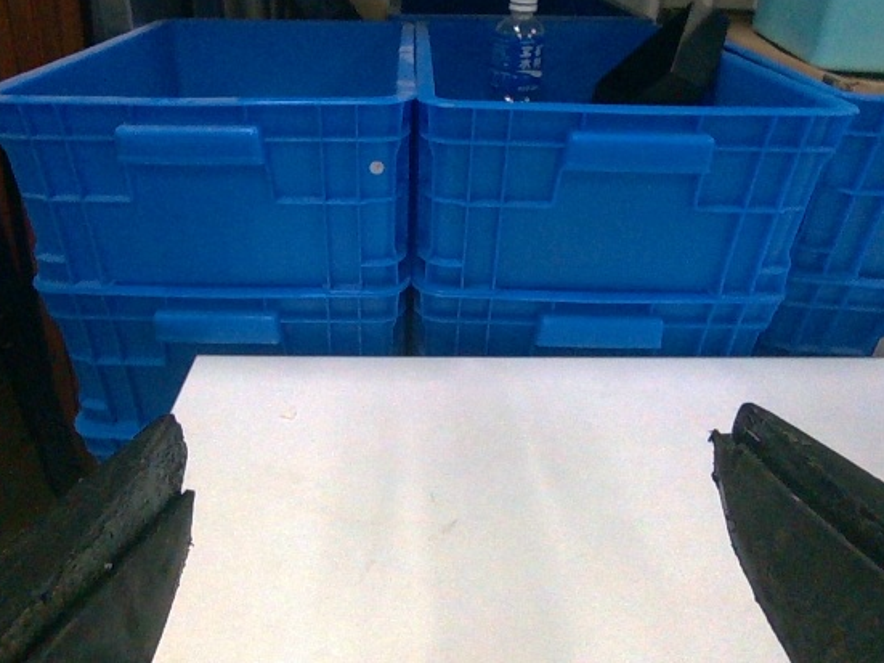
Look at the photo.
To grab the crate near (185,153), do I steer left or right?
The answer is left.
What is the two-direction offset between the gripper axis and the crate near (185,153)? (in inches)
Go 6.3 inches left and 3.0 inches down.
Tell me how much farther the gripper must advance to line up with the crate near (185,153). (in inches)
Roughly 14.5 inches.
